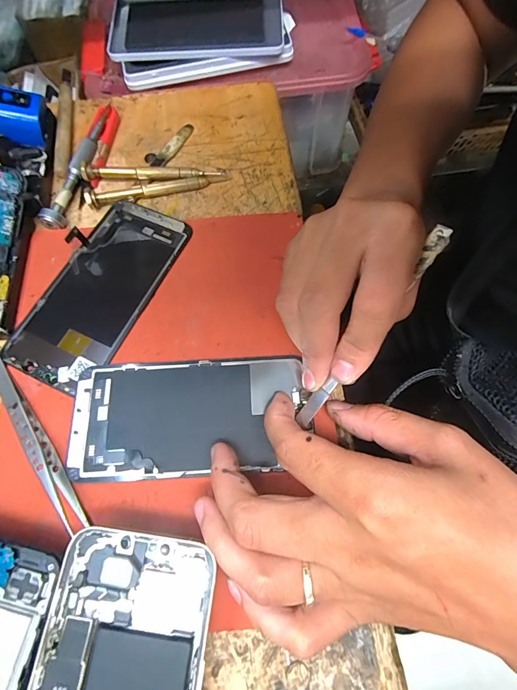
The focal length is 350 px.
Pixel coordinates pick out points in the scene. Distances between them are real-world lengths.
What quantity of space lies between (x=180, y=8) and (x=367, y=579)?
518mm

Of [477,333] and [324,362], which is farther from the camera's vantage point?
[477,333]

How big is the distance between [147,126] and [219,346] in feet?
0.71

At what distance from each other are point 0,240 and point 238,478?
0.22 metres

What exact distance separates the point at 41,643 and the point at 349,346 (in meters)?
0.19

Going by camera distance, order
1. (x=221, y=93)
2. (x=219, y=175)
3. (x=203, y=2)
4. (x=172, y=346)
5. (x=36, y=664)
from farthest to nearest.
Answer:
(x=203, y=2) → (x=221, y=93) → (x=219, y=175) → (x=172, y=346) → (x=36, y=664)

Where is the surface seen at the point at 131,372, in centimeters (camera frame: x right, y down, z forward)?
(-7.9, 1.7, 21.6)

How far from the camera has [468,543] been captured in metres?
0.13

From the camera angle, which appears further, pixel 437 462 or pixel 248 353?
pixel 248 353

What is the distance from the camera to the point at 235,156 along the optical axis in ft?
0.94

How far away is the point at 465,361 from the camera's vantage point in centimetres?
23.3

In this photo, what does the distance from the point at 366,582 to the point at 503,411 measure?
142mm

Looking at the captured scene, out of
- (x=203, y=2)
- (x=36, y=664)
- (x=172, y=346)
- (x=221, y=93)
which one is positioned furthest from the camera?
(x=203, y=2)

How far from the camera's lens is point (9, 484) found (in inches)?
7.74

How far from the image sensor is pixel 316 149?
45.5 centimetres

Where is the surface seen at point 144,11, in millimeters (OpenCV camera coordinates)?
(-120, -353, 359)

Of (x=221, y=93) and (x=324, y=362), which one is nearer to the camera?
(x=324, y=362)

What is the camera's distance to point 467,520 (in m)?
0.13

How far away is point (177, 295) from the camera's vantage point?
0.774ft

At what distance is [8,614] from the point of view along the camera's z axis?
0.16 m

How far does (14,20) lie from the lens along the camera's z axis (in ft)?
1.56

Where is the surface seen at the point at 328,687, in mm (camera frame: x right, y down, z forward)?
(33, 162, 168)

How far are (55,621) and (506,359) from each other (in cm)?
30.0
